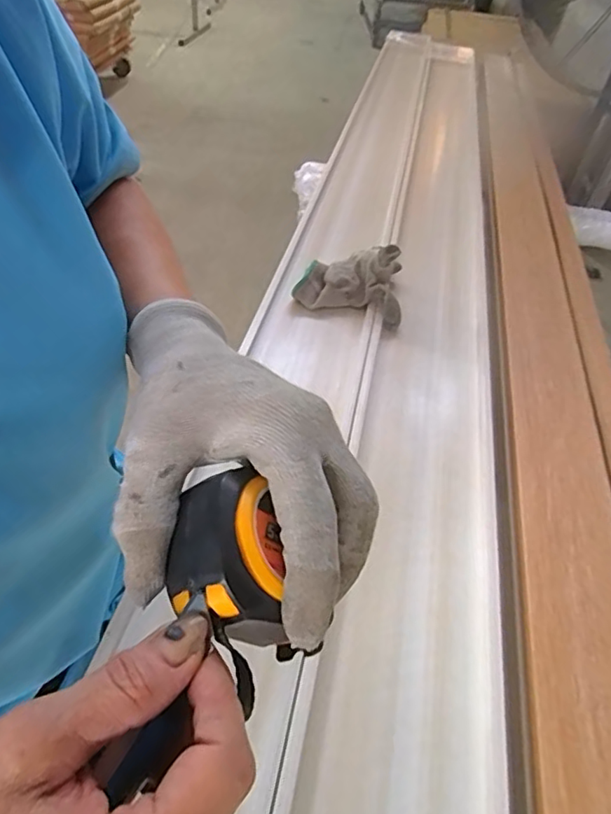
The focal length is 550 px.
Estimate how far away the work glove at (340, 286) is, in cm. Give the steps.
Opposite edges: (291, 295), (395, 295)
Real size: about 12.1 cm
Size in the image = 395 - 291 = 104 px
Depth = focal length * real size / size in the image = 550 * 12.1 / 104 = 64.0 cm
